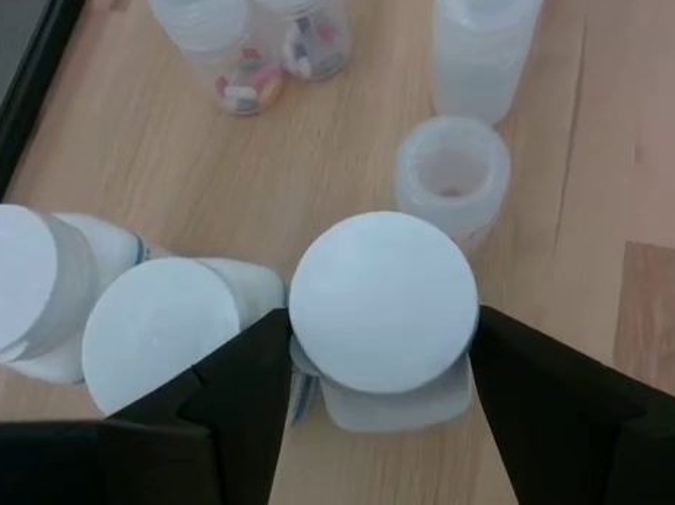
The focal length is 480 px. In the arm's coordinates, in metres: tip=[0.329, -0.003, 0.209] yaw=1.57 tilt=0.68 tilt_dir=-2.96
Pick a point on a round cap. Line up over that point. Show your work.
Round cap: at (384, 304)
Going straight down, the gripper lands at: (379, 329)
Error right in the image ≈ 0.002 m
Error up in the image ≈ 0.004 m
Image right, in the arm's axes = (cos(yaw), sin(yaw)) = (cos(1.57), sin(1.57)) = (0.001, 1.000)
Image up, in the arm's axes = (-sin(yaw), cos(yaw)) = (-1.000, 0.001)
Move = error right × image right + error up × image up = 0.002 × (0.001, 1.000) + 0.004 × (-1.000, 0.001) = (-0.004, 0.002) m
Target = tip + move = (0.329, -0.003) + (-0.004, 0.002) = (0.325, -0.001) m
Length of the move = √((-0.004)² + 0.002²) = 0.004 m
Lined up before the move (within 0.02 m)? 0.004 < 0.02, so yes
